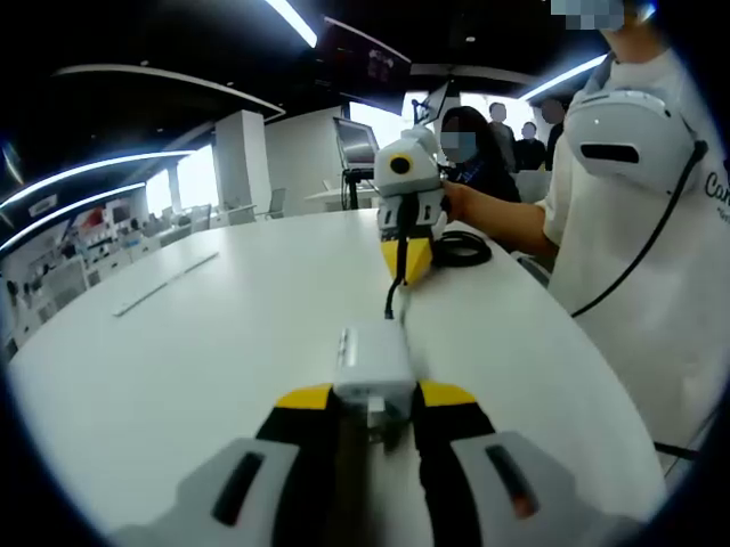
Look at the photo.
dist the charger adapter at (x=373, y=362) to point (x=489, y=294): 159 mm
